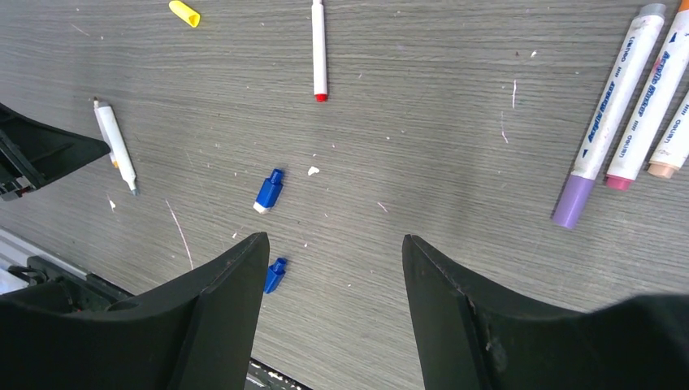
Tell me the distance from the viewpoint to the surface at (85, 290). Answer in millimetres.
436

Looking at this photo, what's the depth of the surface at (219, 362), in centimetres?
9.1

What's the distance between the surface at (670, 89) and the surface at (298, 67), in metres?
0.232

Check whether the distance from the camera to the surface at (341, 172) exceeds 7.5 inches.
Yes.

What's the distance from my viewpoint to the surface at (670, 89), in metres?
0.178

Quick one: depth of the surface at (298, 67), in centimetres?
28.1

